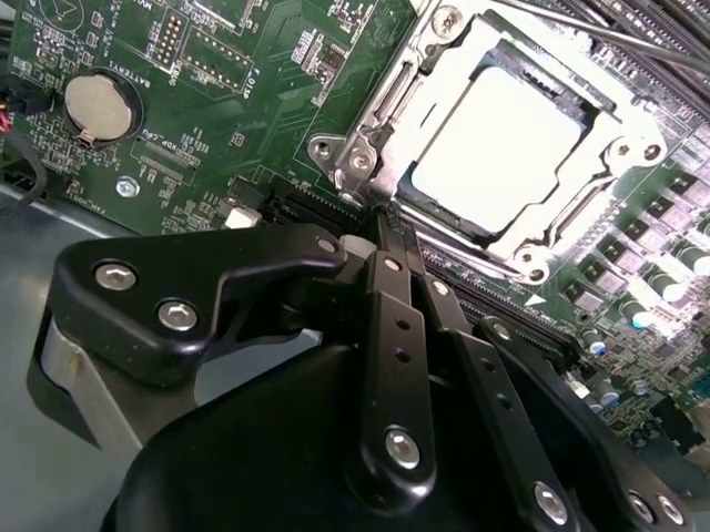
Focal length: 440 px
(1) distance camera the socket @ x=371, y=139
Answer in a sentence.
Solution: That's 0.140 m.
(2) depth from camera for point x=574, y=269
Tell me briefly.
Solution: 0.170 m or so.
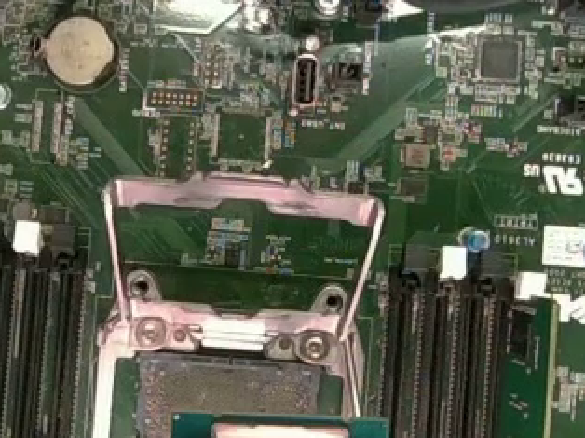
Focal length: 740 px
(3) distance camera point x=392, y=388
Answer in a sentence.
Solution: That's 0.215 m.
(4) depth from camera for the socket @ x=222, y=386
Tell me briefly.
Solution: 0.211 m or so.
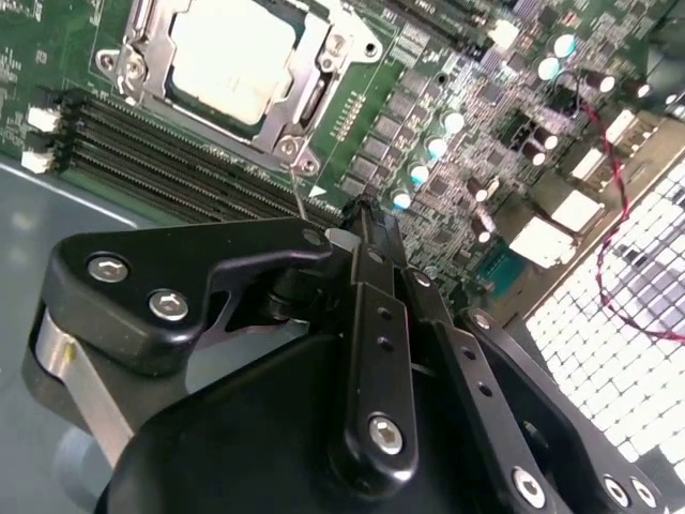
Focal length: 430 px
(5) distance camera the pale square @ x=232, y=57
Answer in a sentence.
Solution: That's 0.168 m.
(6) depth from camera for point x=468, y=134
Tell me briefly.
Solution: 0.190 m or so.
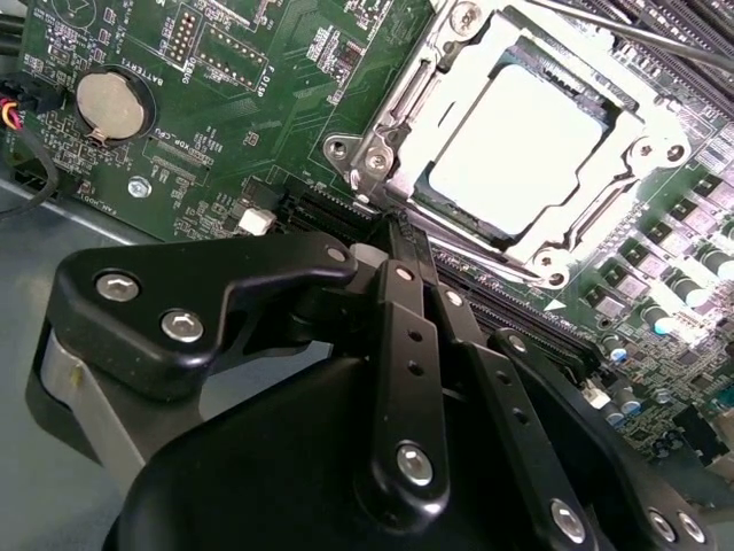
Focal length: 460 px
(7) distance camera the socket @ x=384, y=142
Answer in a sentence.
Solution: That's 0.142 m.
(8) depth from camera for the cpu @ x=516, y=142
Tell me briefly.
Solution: 0.139 m or so.
